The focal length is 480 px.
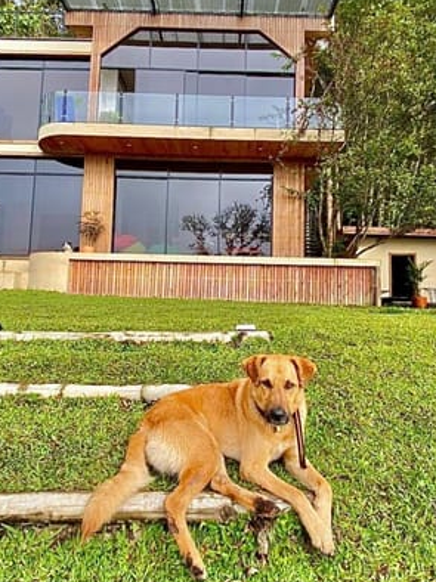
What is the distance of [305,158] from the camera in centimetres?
1397

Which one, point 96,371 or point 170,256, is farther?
point 170,256

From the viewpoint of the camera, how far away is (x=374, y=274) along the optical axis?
39.5ft

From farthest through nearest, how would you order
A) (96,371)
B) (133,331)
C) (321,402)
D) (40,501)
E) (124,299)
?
(124,299), (133,331), (96,371), (321,402), (40,501)

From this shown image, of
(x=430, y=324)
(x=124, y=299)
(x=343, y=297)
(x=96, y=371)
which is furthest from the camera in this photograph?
(x=343, y=297)

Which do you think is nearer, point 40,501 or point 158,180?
point 40,501

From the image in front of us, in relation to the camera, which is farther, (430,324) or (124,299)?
(124,299)

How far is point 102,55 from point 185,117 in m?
3.94

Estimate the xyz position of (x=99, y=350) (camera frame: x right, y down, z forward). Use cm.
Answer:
(-116, 58, 474)

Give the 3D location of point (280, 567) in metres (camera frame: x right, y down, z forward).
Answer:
(0.28, 1.22, 2.15)

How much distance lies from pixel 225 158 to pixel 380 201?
4819 mm

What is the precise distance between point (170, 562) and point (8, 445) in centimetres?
132

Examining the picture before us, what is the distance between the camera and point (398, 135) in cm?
1281

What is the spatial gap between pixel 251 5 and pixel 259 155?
4540 millimetres

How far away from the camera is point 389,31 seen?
12432 mm

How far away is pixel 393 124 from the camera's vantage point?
1296 centimetres

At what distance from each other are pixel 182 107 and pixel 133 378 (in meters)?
11.0

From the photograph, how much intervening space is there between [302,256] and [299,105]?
14.1ft

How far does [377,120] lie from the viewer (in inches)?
497

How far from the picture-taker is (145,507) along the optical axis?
2.25 metres

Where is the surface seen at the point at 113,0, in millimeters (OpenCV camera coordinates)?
(-3157, -8765, 14024)

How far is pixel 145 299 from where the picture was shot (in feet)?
33.3

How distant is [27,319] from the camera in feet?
20.9
